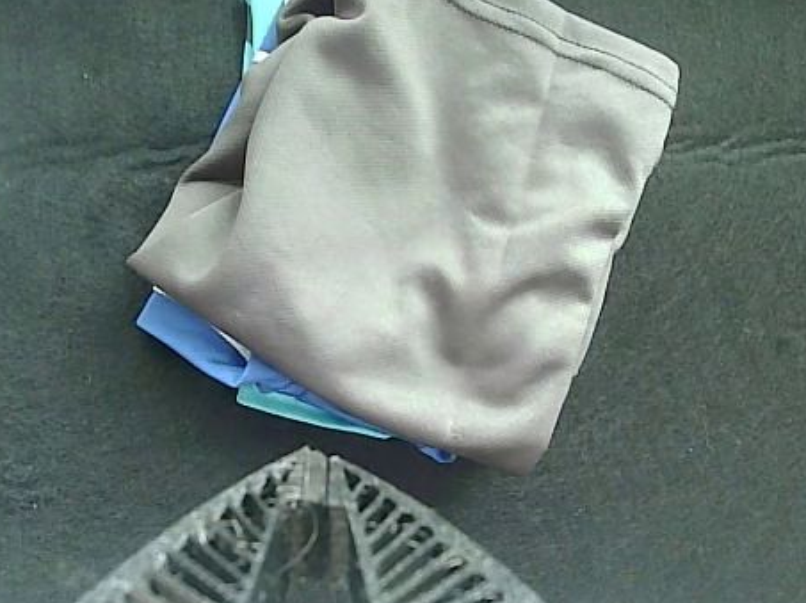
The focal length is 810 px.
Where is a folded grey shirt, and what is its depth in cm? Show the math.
Location: (442, 241)
Opposite edges: (242, 90), (605, 287)
Span in pixels = √((605 - 242)² + (287 - 90)²) = 413 px
True span ≈ 15.2 cm
Depth = focal length · true span / span in pixels = 810 · 15.2 / 413 = 29.8 cm
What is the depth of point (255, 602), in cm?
9.5
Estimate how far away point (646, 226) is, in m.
0.396
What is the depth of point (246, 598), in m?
0.095
